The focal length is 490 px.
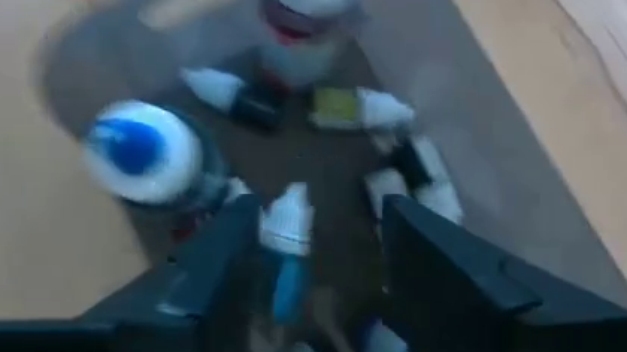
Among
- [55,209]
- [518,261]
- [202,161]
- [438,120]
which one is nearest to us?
[518,261]

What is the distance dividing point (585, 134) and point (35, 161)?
0.904 ft

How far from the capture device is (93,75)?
0.231 meters

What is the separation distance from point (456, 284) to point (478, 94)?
197mm

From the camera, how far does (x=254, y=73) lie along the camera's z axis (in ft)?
0.778

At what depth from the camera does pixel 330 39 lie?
181 millimetres

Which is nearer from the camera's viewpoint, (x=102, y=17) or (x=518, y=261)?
(x=518, y=261)

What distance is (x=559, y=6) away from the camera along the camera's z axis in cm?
26.2

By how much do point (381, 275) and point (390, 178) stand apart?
1.85 inches

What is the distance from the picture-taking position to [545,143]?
254 millimetres

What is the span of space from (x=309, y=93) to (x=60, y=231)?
13.6cm

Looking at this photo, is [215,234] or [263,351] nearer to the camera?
[215,234]

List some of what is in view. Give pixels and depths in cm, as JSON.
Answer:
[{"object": "tray", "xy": [488, 155], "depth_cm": 25.0}, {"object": "small white-tipped bottle", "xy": [287, 222], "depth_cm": 21.4}]

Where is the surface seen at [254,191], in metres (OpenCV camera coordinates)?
(-0.029, 0.007, 0.234)

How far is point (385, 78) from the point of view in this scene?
0.246 m

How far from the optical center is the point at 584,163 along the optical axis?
10.03 inches

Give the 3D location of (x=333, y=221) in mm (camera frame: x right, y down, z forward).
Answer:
(9, 21, 235)

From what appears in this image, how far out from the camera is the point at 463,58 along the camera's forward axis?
25.3 cm
